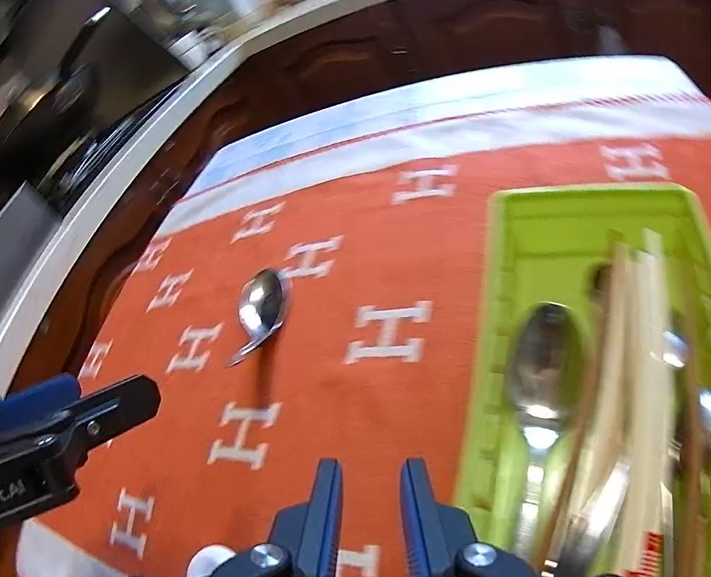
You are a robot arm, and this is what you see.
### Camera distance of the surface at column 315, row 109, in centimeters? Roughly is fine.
Around 95 cm

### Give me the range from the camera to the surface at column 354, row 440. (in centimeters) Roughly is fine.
Around 23 cm

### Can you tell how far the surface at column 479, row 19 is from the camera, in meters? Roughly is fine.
Around 0.71 m

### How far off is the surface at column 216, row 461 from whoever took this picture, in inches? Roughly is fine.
Around 10 in

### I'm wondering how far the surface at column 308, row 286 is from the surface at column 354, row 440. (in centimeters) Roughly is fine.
Around 14 cm

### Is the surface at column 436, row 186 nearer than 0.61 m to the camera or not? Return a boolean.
True

